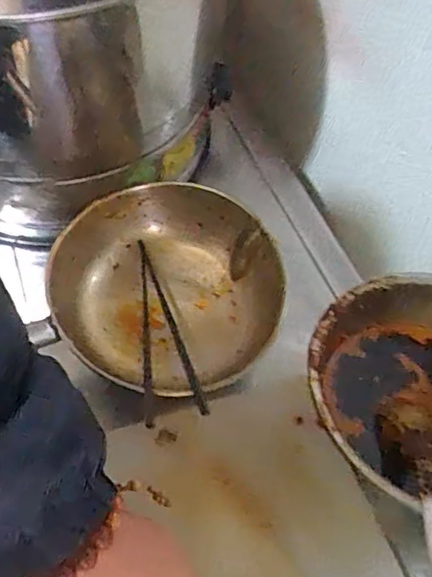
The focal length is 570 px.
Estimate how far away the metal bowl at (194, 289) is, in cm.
58.3
